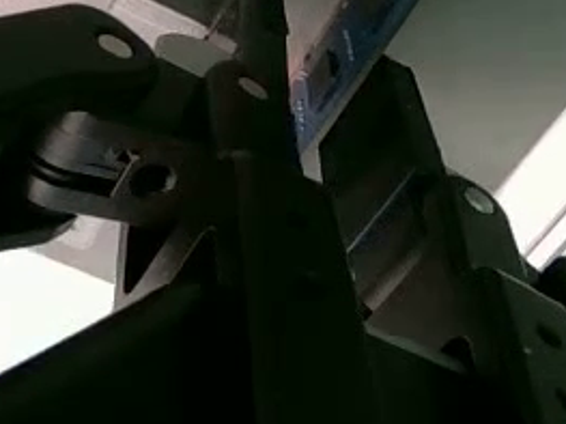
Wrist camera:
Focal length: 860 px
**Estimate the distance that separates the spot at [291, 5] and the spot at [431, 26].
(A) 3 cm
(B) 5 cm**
A

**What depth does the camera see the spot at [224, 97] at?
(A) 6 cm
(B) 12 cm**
B

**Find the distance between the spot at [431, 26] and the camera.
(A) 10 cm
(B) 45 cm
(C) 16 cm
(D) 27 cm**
C

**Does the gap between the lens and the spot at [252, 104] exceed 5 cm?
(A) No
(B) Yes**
B

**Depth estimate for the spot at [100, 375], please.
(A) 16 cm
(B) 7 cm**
B

